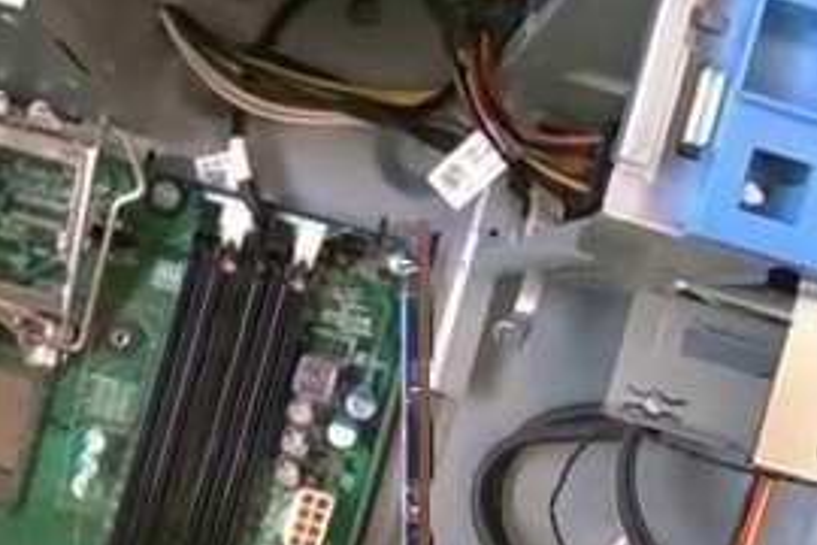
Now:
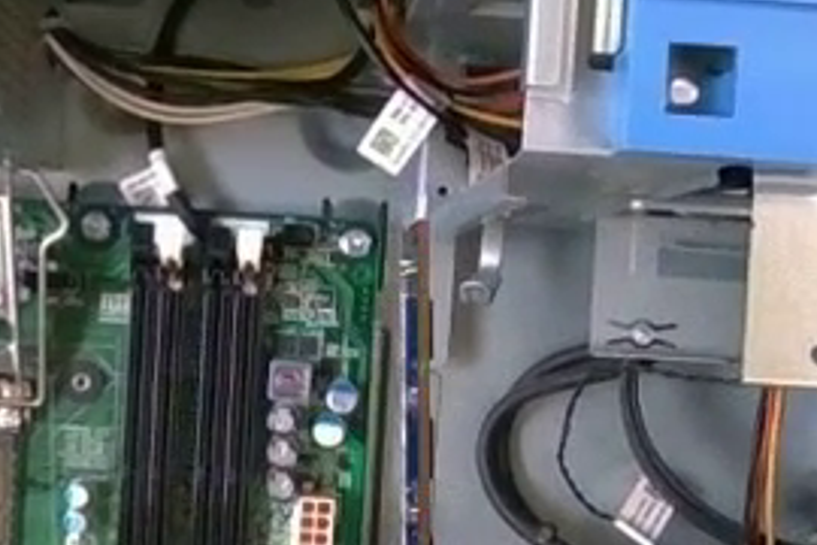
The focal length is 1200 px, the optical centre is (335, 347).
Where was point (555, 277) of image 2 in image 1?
[581, 335]
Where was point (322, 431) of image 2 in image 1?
[336, 431]
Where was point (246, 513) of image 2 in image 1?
[248, 492]
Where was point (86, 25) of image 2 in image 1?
[198, 7]
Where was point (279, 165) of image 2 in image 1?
[348, 175]
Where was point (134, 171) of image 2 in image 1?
[212, 152]
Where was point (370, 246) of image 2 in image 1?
[416, 269]
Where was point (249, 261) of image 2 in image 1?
[303, 259]
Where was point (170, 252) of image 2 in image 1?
[232, 235]
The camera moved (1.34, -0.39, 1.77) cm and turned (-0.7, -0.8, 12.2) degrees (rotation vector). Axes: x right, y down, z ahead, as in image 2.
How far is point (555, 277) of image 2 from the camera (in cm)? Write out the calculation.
Match in image 1: (581, 335)
Lens distortion: small
Without the rotation = (581, 335) rotated by (0.7, 0.8, -12.2) degrees = (589, 267)
Disparity in x = 589 - 555 = 34 px
Pixels from centre = 589 - 335 = 254 px
Depth = (focal length × move right - pixels from centre × move ahead) / disparity = (1200 × 1.34 - 254 × 1.77) / 34 = (1608 - 449.58) / 34 = 1158.42 / 34 = 34.1 cm
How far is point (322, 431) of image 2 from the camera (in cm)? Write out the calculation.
Match in image 1: (336, 431)
Lens distortion: small
Without the rotation = (336, 431) rotated by (0.7, 0.8, -12.2) degrees = (369, 413)
Disparity in x = 369 - 322 = 47 px
Pixels from centre = 369 - 335 = 34 px
Depth = (focal length × move right - pixels from centre × move ahead) / disparity = (1200 × 1.34 - 34 × 1.77) / 47 = (1608 - 60.18) / 47 = 1547.82 / 47 = 32.9 cm
